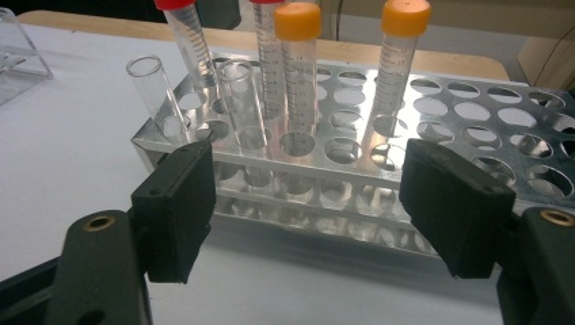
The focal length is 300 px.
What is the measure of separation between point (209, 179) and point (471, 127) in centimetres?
14.3

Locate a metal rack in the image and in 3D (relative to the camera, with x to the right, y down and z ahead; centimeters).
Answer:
[475, 115], at (10.9, -2.7, 16.9)

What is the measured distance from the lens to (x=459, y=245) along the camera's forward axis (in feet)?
0.246

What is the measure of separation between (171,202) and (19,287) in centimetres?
3.3

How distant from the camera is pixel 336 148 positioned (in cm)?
14.8

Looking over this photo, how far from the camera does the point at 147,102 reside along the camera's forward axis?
0.142 m

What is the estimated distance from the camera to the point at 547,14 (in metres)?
1.140

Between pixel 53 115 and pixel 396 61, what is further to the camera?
pixel 53 115

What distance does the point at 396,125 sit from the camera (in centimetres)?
16.0

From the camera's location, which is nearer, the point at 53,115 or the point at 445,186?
the point at 445,186

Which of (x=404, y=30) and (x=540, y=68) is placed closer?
(x=404, y=30)

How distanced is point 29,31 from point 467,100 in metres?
0.571

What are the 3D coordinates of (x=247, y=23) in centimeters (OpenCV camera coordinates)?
(-28.9, -101.0, 213.7)

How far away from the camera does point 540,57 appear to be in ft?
4.497

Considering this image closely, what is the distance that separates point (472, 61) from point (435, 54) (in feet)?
0.156

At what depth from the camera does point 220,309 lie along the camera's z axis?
6.49 inches

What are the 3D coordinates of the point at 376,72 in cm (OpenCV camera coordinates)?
(6.1, -6.1, 20.0)

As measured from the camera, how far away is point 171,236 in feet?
0.231
